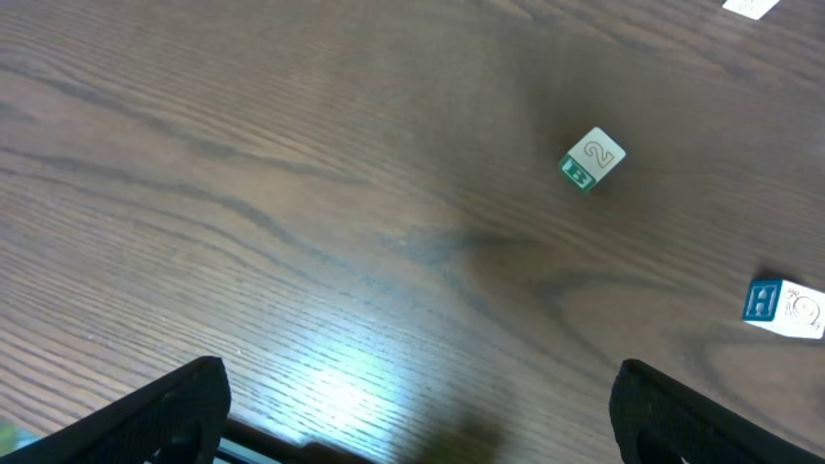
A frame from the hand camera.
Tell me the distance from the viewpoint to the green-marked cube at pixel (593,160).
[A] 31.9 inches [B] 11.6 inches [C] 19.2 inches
B
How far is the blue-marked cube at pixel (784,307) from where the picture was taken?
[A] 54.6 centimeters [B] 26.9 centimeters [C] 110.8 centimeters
B
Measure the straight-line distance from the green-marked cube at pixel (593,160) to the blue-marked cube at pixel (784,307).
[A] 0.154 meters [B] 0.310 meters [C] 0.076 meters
A
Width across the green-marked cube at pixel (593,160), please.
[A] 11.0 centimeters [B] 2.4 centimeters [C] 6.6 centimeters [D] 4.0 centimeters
D
